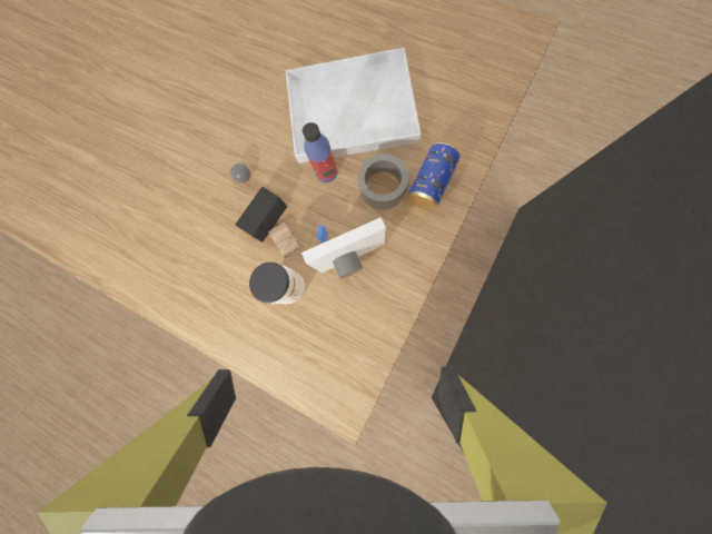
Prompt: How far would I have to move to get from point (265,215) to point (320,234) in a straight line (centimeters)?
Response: 12.5

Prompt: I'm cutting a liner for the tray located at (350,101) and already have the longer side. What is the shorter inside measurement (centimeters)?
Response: 21.5

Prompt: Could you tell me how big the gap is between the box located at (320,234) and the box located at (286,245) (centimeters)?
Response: 4.6

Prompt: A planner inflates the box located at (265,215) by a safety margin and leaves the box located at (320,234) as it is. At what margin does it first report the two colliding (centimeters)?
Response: 10.4

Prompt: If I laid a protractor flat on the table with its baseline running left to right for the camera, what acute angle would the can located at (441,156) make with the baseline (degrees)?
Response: 64

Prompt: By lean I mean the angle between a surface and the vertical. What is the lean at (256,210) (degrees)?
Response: 90

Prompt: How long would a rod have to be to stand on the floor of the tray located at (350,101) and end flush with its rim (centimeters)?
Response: 2.7

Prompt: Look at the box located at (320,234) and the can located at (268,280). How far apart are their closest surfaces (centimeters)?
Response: 8.1

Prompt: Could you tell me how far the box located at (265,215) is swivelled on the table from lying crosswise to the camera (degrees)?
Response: 57

